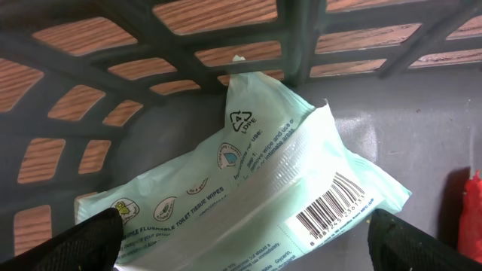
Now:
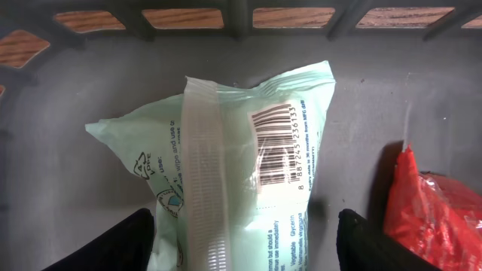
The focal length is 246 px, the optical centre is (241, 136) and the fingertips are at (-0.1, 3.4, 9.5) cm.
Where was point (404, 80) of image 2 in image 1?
[464, 107]
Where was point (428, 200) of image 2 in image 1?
out of view
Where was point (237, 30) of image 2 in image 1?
[295, 81]
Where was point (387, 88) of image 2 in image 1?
[446, 116]
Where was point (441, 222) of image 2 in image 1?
out of view
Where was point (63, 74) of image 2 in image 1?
[149, 126]
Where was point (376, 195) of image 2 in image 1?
[446, 224]
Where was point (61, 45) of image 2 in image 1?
[150, 105]
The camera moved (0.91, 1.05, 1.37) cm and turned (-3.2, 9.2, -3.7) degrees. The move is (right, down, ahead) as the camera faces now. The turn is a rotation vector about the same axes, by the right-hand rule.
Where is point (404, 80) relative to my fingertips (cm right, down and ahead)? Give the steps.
Match in image 1: (464, 107)
Lens distortion: small
With the camera's turn undone = (464, 107) rotated by (3.2, -9.2, 3.7) degrees = (403, 109)
Parallax in y = 109 − 80 = 29 px
Pixels from centre = 109 − 136 = -27 px
Depth = (focal length × move down − pixels from centre × move ahead) ÷ parallax = (246 × 1.05 − (-27) × 1.37) ÷ 29 = (258.3 − (-36.99)) ÷ 29 = 295.29 ÷ 29 = 10.2 cm
Right of the camera ≈ 6.9 cm
Down from the camera ≈ -2.4 cm
Offset = (right, down, depth) − fingertips = (6.9, -2.4, 10.2) − (-0.1, 3.4, 9.5) = (7.0, -5.8, 0.7) cm
Between the fingers? no
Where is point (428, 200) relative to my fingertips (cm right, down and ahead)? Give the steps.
Match in image 1: out of view, so can't triangulate
Depth ≈ 8.3 cm
Right of the camera = (x − centre x) × depth ÷ focal length = (428 − 241) × 8.3 ÷ 246 = 6.3 cm
Down from the camera = (y − centre y) × depth ÷ focal length = (200 − 136) × 8.3 ÷ 246 = 2.2 cm
Offset = (right, down, depth) − fingertips = (6.3, 2.2, 8.3) − (-0.1, 3.4, 9.5) = (6.4, -1.2, -1.2) cm
Between the fingers? no
